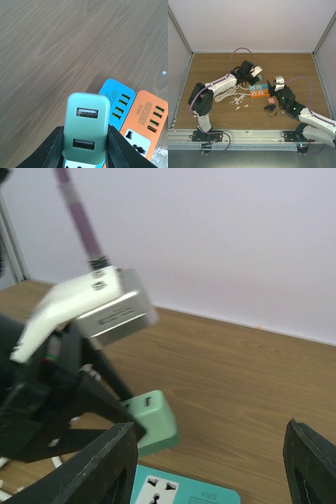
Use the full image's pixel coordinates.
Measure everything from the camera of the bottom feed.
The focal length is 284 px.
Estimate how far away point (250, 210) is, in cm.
48.7
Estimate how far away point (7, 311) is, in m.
0.601
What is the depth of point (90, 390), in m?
0.165
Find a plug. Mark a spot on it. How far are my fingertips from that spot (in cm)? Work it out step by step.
Where the fingertips would meet: at (211, 439), depth ≈ 9.6 cm
Plug: at (151, 421), depth ≈ 21.8 cm
Forward = object depth - fingertip depth = 21.8 - 9.6 = 12.2 cm
Right of the fingertips ≈ -4.6 cm
Down from the fingertips ≈ 2.8 cm
Distance = √(forward² + right² + down²) = √(12.2² + (-4.6)² + 2.8²) = 13.3 cm
